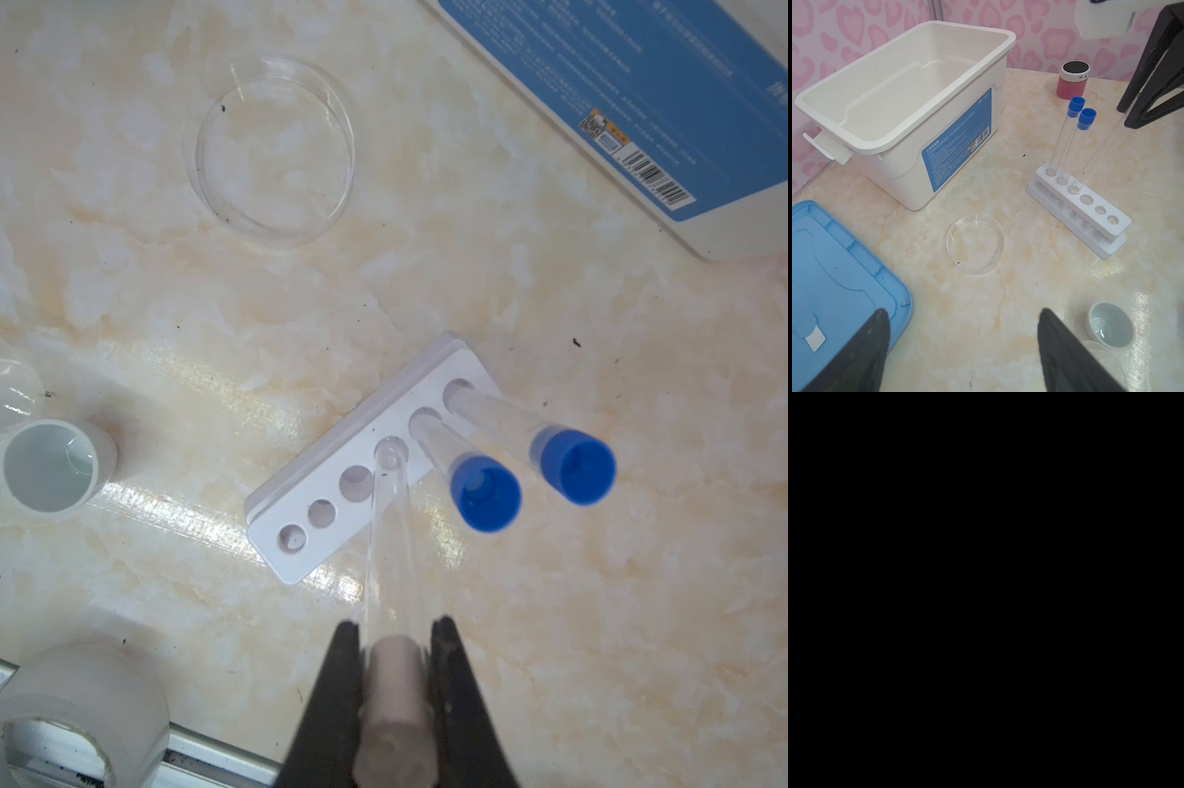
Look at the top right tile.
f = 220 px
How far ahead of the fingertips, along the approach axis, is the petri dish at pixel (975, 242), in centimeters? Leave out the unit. 22.4
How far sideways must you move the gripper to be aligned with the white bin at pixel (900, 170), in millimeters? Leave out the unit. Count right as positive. -82
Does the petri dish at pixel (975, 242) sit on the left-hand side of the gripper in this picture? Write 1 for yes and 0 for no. 0
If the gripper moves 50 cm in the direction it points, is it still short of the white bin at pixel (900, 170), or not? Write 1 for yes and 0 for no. 0
